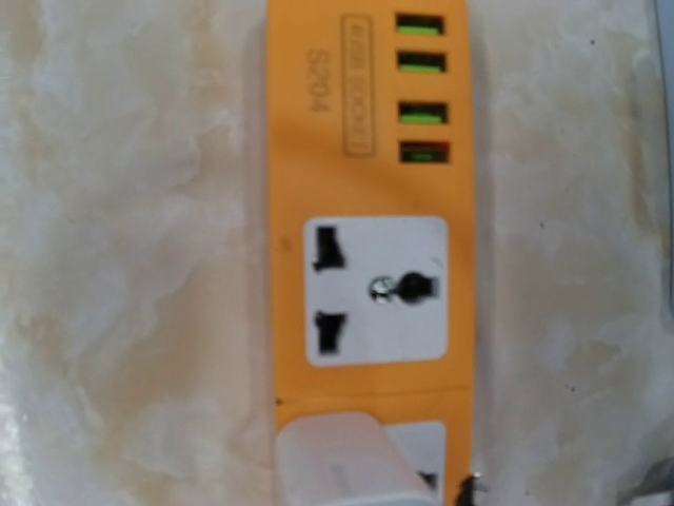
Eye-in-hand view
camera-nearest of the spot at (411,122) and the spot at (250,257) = the spot at (411,122)
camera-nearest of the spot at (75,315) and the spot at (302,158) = the spot at (302,158)
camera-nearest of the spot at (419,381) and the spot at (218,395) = the spot at (419,381)
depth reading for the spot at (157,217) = 142 mm
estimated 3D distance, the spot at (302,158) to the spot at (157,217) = 49 mm
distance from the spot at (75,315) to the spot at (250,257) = 51 mm
